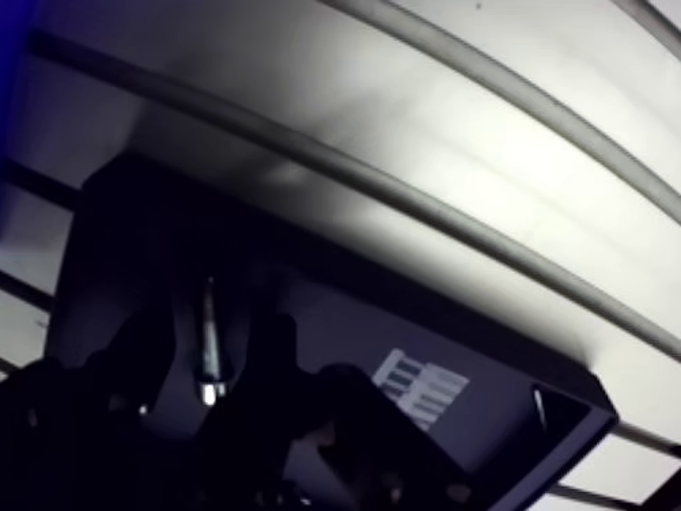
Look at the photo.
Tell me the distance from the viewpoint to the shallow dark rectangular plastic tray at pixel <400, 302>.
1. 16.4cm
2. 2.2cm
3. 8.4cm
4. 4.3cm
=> 1.
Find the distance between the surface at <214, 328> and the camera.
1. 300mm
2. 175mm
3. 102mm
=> 2.
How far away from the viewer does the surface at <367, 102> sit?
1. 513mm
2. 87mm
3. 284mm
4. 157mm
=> 4.
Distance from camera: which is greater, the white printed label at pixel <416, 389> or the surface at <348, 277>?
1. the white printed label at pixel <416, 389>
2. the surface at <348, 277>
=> 1.
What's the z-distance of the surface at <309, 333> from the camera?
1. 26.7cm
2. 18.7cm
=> 2.
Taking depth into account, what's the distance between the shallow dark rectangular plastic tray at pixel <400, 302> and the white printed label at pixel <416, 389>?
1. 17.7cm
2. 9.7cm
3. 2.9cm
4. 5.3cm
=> 4.
